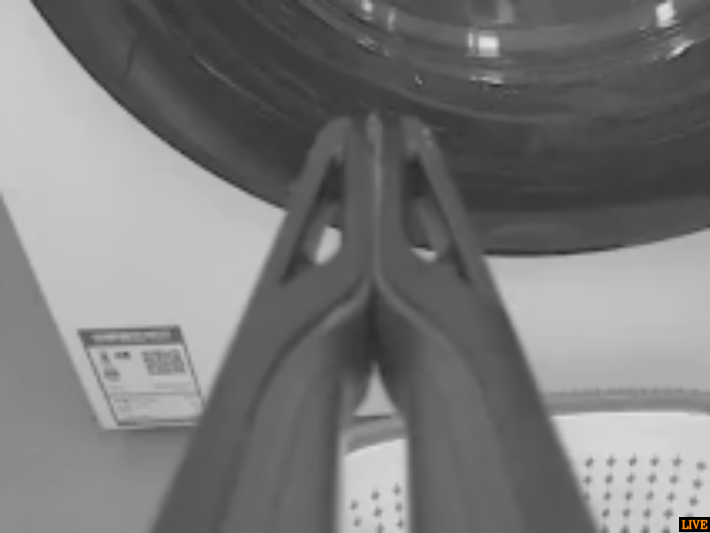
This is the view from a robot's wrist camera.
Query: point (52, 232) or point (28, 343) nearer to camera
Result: Point (52, 232).
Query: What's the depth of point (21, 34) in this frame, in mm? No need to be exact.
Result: 443 mm.
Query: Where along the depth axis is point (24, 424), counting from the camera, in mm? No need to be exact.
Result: 747 mm.
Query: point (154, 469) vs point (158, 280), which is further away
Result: Point (154, 469).
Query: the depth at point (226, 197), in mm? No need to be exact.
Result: 522 mm.
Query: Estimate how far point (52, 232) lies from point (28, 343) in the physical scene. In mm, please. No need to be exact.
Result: 284 mm.
